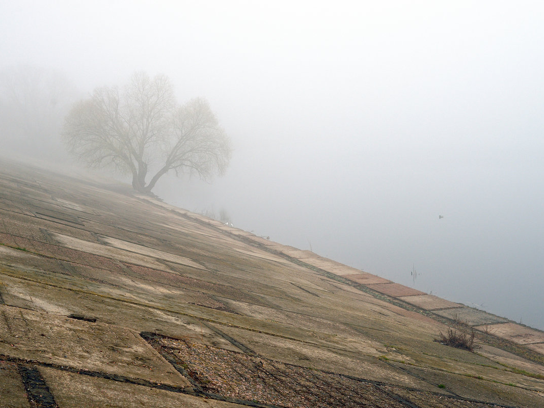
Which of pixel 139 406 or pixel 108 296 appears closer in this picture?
pixel 139 406

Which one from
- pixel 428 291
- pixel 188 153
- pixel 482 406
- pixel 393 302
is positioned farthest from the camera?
pixel 188 153

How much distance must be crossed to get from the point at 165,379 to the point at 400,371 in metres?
2.68

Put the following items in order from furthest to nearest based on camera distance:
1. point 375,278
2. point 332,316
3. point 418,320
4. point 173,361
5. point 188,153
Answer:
point 188,153 → point 375,278 → point 418,320 → point 332,316 → point 173,361

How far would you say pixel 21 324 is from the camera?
2578 mm

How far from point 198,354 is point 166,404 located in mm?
895

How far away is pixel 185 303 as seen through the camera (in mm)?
4627

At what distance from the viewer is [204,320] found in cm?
404

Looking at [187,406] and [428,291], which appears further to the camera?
[428,291]

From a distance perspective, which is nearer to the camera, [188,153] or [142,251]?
[142,251]

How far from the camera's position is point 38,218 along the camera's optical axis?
7.21m

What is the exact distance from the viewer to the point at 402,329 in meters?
6.85

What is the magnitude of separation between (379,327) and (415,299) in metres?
5.05

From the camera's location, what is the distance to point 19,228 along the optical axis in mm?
5902

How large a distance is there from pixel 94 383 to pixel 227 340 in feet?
5.15

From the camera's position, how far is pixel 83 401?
194cm

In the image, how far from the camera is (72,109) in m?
28.1

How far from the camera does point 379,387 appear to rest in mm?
3448

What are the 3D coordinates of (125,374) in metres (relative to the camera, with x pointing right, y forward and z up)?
(-0.87, 2.38, -1.01)

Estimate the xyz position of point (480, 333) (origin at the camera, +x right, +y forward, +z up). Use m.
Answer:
(4.54, 8.51, -2.82)

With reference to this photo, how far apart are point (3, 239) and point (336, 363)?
4268 mm

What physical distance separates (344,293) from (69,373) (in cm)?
821

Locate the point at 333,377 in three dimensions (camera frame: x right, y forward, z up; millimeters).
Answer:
(531, 3385, -1483)
